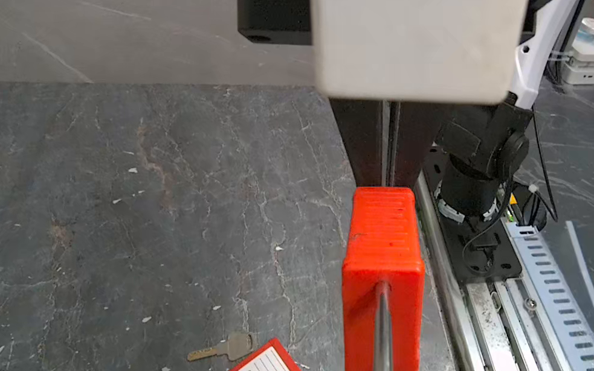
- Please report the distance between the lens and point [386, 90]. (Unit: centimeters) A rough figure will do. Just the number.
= 6
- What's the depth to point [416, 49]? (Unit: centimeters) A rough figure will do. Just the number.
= 6
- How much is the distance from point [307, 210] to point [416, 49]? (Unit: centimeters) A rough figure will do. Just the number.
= 41
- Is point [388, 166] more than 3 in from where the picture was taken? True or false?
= true
